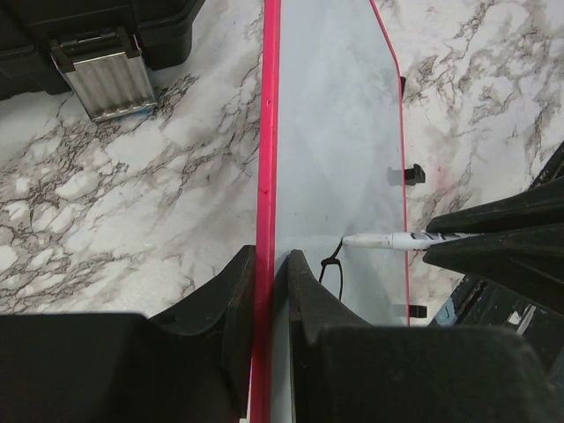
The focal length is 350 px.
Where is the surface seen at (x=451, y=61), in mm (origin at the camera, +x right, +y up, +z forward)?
(221, 204, 451)

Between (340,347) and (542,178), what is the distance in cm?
54.4

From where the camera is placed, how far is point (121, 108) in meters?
0.34

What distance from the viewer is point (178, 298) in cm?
33.4

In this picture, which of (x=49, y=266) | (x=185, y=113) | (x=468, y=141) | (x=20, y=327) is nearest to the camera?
(x=20, y=327)

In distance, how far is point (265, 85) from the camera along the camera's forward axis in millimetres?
145

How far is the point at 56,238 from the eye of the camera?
1.047 ft

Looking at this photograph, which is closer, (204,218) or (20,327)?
(20,327)

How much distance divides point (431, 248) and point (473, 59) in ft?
1.34

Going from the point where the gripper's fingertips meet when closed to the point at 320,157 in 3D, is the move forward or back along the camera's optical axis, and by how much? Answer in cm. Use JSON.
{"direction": "forward", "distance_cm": 3.6}

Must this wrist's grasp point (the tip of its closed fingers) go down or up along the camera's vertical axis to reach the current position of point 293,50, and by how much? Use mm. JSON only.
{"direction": "up", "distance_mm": 97}

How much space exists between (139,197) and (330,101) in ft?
0.73

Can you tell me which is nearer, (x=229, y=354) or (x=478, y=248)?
(x=229, y=354)

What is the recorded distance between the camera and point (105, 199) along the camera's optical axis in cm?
33.3

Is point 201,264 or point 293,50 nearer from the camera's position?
point 293,50

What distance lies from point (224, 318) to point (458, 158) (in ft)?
1.42

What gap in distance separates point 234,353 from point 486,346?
62mm

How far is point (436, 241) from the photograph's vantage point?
17.4 cm

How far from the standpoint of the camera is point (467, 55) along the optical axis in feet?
1.50

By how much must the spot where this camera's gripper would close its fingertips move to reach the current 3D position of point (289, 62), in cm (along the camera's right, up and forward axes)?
(0.9, 9.0, 1.1)

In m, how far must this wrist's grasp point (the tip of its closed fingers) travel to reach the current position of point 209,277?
0.21

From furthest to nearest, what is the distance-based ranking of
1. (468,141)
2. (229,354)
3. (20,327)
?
(468,141)
(229,354)
(20,327)

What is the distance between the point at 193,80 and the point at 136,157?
0.341ft

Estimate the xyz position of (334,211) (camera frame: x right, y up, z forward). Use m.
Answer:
(0.029, 0.003, 0.198)

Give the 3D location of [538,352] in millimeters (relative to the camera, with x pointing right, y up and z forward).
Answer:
(303, -164, 408)

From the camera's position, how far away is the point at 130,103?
340mm

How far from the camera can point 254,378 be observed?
0.12 metres
